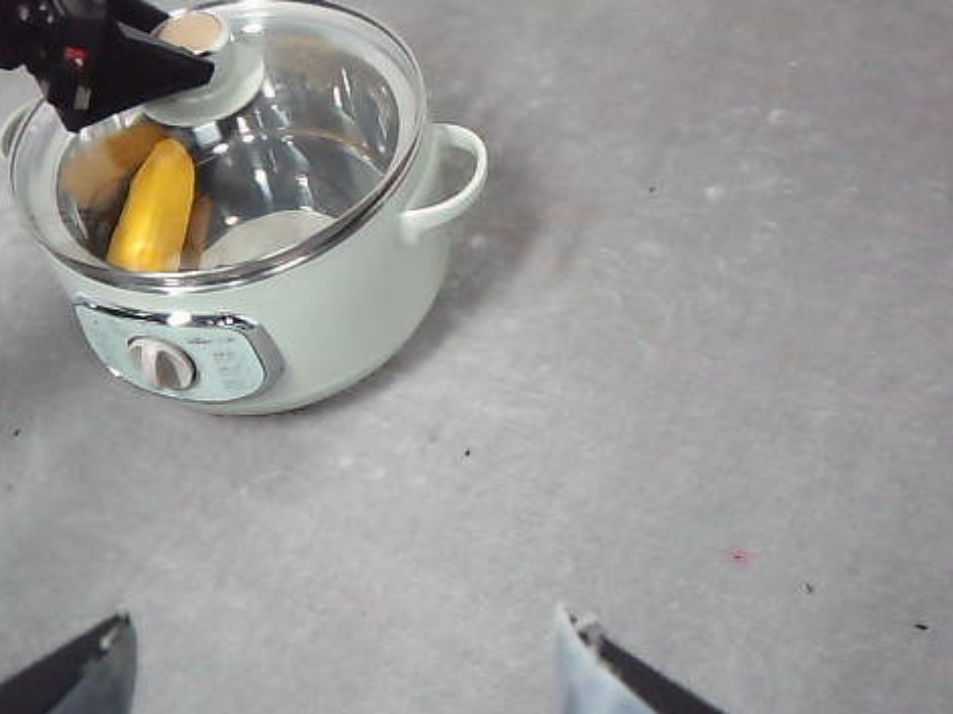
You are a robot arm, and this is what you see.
Operator: Measuring how far the lid is from the yellow corn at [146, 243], with the tape's end hooked on the lid, which way does the tape run across the photo: right or left?
A: right B: left
Robot: B
Operator: Someone told to hand over the left one of the lid and the yellow corn, as seen in this photo, gives the lid. Was that wrong?
A: no B: yes
Robot: B
